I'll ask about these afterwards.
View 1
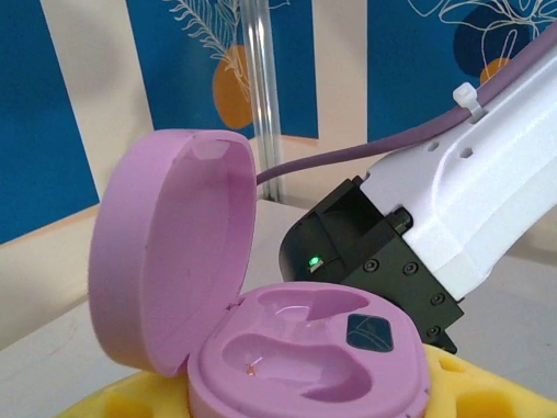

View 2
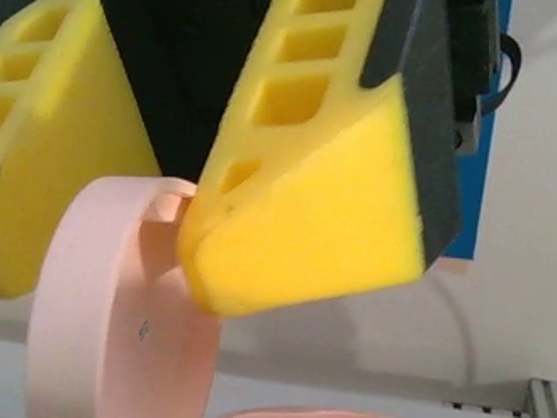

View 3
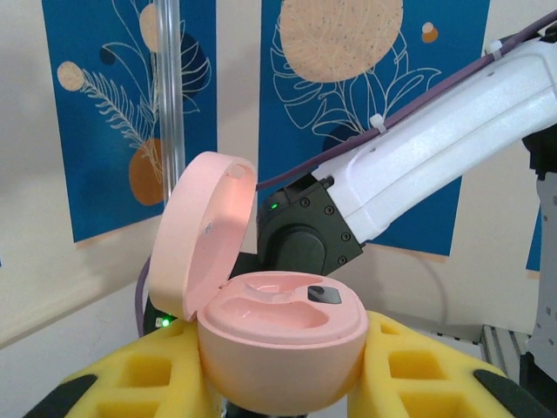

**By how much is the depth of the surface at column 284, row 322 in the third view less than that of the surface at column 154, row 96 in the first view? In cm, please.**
65.3 centimeters.

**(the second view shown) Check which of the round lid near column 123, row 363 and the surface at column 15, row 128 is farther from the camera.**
The surface at column 15, row 128.

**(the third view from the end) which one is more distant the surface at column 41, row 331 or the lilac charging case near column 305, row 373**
The surface at column 41, row 331.

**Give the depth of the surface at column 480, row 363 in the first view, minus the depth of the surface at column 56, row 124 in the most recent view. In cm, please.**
-13.1 centimeters.

